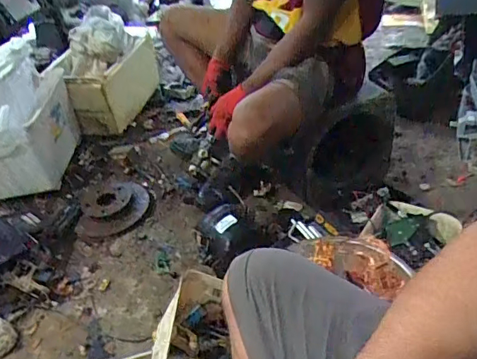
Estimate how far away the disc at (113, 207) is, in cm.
143.4
